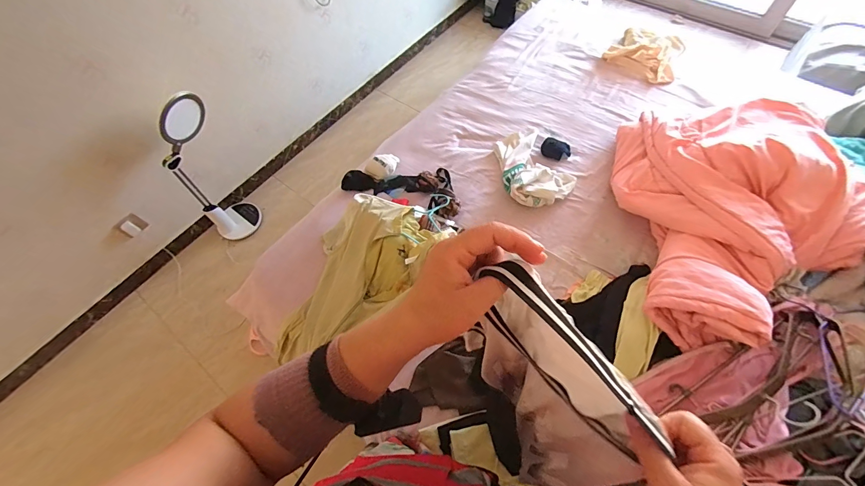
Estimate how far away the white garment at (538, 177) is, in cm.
115.3
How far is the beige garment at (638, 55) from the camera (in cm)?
140.8
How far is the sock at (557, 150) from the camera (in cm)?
121.1
